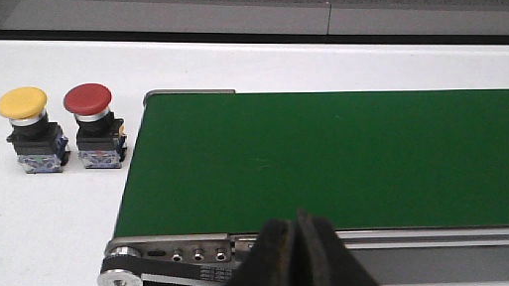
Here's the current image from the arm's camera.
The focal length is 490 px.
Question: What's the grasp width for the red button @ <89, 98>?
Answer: 1.5 inches

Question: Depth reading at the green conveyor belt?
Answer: 14.7 inches

